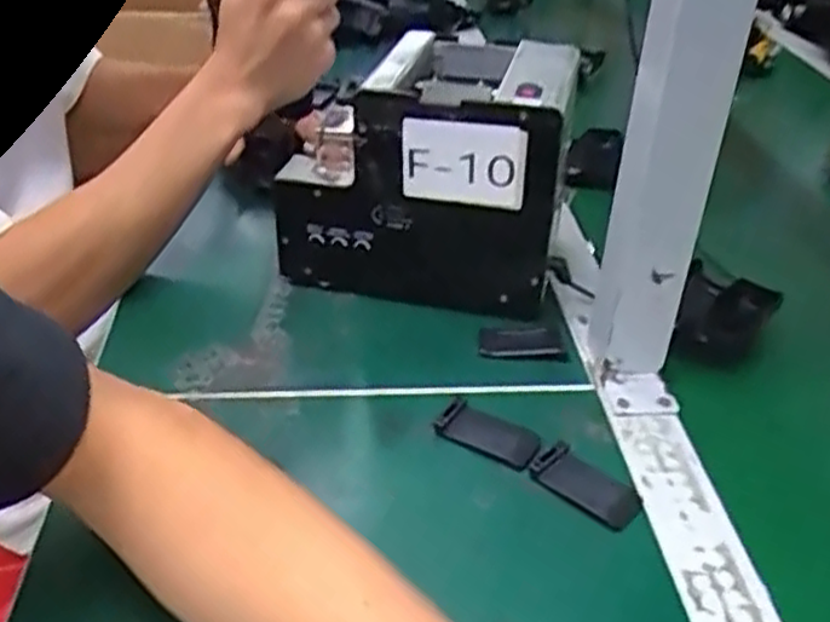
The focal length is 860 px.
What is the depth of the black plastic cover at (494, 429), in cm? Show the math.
Opposite edges: (440, 414), (534, 457)
Actual size ≈ 5.8 cm
Apparent size = √((534 − 440)² + (457 − 414)²) = 103 px
Depth = focal length × actual size / apparent size = 860 × 5.8 / 103 = 48.4 cm
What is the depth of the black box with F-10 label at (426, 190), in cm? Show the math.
Opposite edges: (275, 177), (563, 175)
Actual size ≈ 19.9 cm
Apparent size = √((563 − 275)² + (177 − 175)²) = 288 px
Depth = focal length × actual size / apparent size = 860 × 19.9 / 288 = 59.4 cm
